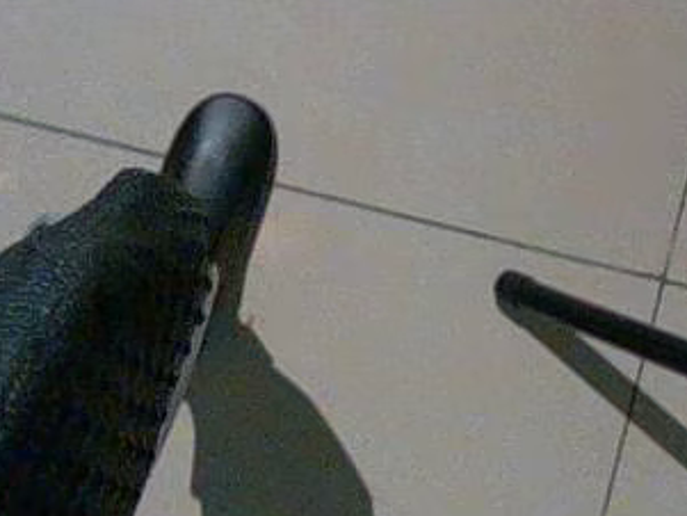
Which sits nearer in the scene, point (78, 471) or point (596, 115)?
point (78, 471)

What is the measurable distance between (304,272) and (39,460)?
0.592m

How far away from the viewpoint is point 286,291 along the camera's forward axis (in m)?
0.664

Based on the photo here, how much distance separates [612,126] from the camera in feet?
2.154

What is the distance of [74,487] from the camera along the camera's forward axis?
7.5 cm

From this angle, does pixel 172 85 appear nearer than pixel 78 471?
No

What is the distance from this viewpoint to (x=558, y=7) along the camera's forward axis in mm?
640

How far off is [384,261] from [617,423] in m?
0.214

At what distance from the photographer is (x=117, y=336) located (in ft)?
0.263

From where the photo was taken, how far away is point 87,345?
75 millimetres

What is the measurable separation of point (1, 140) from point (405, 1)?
28.6 cm

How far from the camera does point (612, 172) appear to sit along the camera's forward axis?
661mm

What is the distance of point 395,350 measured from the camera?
674 mm

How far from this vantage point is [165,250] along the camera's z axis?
0.090 meters

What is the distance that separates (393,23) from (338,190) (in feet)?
0.402

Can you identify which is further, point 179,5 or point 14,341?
point 179,5

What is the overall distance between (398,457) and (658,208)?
0.263m

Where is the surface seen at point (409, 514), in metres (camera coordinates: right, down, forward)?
(0.050, 0.185, 0.697)

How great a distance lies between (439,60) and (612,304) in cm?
22.5

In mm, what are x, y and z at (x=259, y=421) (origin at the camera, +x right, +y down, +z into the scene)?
(-57, 113, 679)

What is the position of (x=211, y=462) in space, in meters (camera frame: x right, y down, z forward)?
(-0.090, 0.140, 0.681)
